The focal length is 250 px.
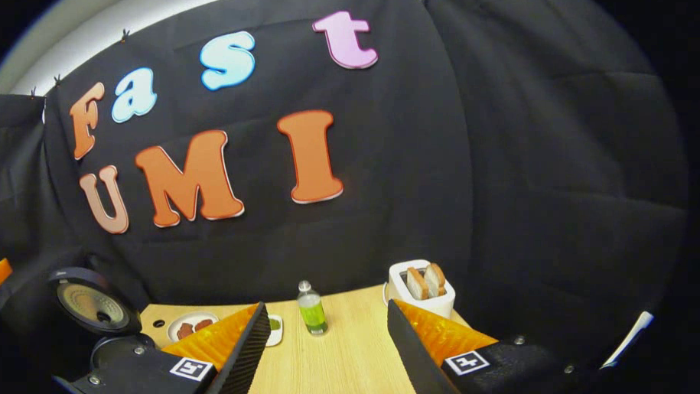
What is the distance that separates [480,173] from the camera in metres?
0.78

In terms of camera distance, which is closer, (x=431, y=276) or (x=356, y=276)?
(x=431, y=276)

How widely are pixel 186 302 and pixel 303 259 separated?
0.59m

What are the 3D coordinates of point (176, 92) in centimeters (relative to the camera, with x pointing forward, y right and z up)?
(59.1, -56.2, 39.8)

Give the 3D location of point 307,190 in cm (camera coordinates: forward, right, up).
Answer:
(74.2, -13.0, 2.4)

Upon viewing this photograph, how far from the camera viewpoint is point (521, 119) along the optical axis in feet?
1.89

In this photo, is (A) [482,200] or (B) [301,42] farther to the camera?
(A) [482,200]

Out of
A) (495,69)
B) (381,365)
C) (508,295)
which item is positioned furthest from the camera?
(508,295)

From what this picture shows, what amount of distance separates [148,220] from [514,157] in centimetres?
127.8

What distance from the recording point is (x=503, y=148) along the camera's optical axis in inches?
26.30

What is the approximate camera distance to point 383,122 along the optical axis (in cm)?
73.9

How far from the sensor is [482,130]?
0.73 metres

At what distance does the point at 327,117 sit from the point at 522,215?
703mm

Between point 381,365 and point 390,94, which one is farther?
point 390,94

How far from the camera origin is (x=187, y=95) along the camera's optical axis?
0.60m

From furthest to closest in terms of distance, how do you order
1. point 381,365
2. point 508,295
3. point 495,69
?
point 508,295 → point 495,69 → point 381,365

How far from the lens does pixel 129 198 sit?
2.087 ft

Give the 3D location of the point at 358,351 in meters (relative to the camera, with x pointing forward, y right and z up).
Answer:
(0.507, 0.034, -0.441)

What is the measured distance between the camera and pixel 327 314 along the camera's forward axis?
26.98 inches

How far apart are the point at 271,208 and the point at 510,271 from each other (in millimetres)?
850

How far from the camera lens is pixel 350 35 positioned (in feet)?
2.17

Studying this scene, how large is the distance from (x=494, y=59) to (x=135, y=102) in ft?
4.08

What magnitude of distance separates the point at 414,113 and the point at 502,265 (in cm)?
66.6
